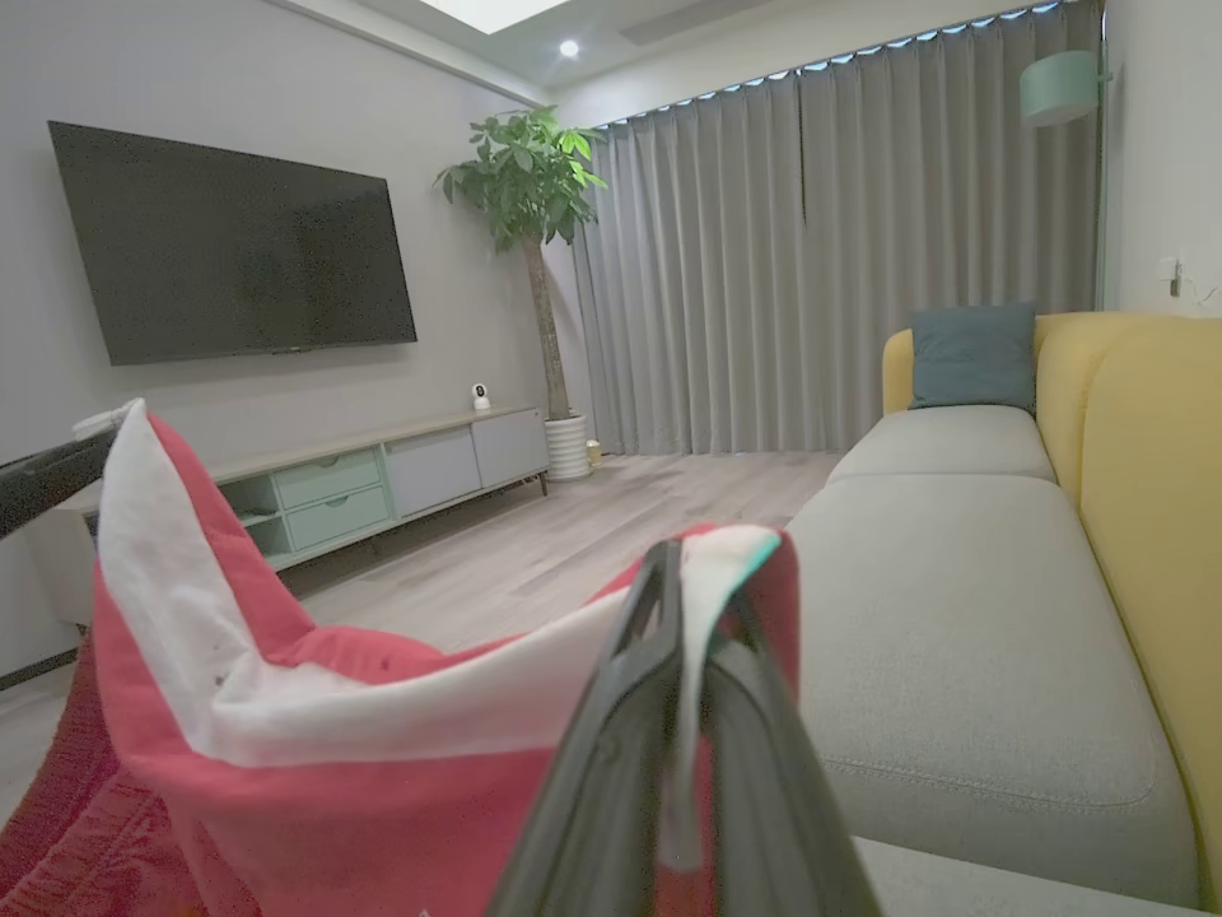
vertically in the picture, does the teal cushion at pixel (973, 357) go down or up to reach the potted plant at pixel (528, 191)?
up
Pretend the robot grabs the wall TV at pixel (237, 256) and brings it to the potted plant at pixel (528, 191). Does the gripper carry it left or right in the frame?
right
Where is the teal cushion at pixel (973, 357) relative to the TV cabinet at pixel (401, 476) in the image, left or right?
right
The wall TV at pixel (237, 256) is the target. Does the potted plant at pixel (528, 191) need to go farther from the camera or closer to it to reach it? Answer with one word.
closer
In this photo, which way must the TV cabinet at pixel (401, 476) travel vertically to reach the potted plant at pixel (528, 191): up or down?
up
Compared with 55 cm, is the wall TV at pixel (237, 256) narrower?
No
